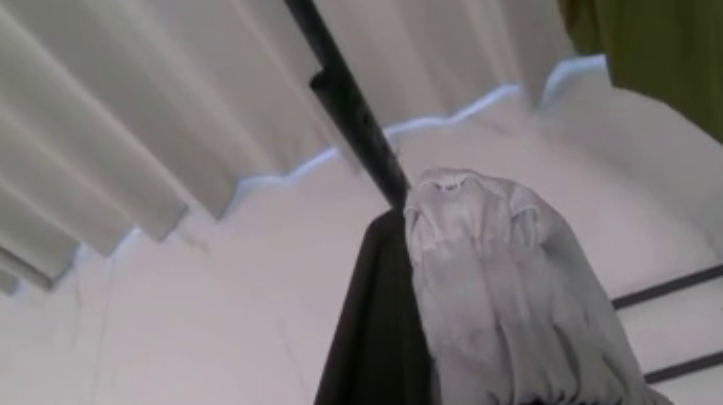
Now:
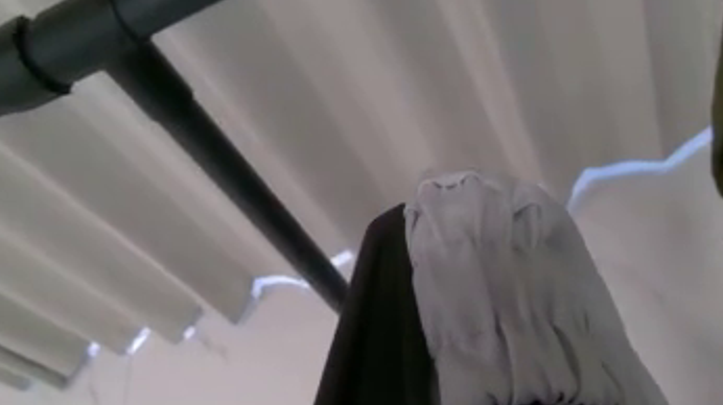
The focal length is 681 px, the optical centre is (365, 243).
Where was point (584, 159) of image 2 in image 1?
[557, 47]
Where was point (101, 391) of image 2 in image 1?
[86, 298]
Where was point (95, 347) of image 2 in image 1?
[83, 248]
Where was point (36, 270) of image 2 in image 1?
[25, 154]
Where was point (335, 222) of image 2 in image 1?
[318, 110]
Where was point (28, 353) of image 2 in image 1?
[17, 251]
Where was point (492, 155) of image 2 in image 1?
[468, 41]
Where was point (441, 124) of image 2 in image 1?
[418, 2]
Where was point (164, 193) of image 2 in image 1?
[150, 73]
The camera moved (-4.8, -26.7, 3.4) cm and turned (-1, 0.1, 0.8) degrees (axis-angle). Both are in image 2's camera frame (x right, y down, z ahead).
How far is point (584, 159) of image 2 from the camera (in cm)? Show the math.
In image 1: (557, 47)
Lens distortion: small
With the camera's turn undone = (557, 47) rotated by (1, -0.1, -0.8) degrees = (554, 31)
Parallax in y = 31 − 159 = -128 px
Pixels from centre = 31 − 243 = -212 px
Depth = (focal length × move down − pixels from centre × move ahead) ÷ parallax = (681 × (-26.7) − (-212) × 3.4) ÷ (-128) = (-18182.7 − (-720.8)) ÷ (-128) = -17461.9 ÷ (-128) = 136.4 cm
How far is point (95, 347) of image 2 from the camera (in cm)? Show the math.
In image 1: (83, 248)
Lens distortion: small
With the camera's turn undone = (83, 248) rotated by (1, -0.1, -0.8) degrees = (82, 240)
Parallax in y = 240 − 347 = -107 px
Pixels from centre = 240 − 243 = -3 px
Depth = (focal length × move down − pixels from centre × move ahead) ÷ parallax = (681 × (-26.7) − (-3) × 3.4) ÷ (-107) = (-18182.7 − (-10.2)) ÷ (-107) = -18172.5 ÷ (-107) = 169.8 cm
